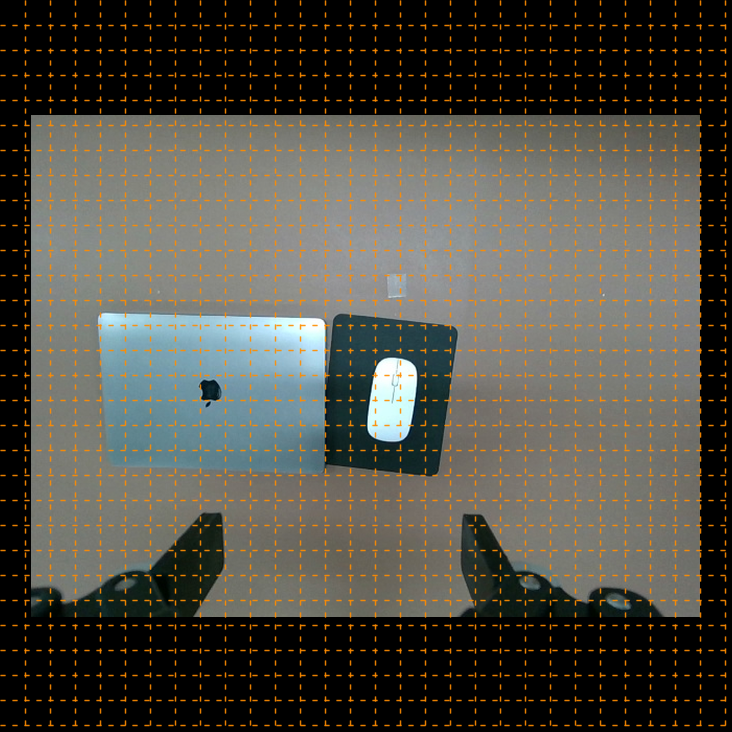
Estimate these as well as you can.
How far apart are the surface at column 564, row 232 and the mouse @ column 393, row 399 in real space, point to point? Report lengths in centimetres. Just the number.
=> 30.4
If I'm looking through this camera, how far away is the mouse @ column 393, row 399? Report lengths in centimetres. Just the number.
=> 54.2
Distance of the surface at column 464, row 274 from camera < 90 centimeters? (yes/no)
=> yes
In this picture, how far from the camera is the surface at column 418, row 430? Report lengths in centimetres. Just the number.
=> 54.9
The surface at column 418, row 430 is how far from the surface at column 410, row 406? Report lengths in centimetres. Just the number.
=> 3.6
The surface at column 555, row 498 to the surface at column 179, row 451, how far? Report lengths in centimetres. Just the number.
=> 52.5
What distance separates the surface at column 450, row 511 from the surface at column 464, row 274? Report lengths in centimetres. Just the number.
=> 32.5
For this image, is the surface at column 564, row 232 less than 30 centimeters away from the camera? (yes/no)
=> no
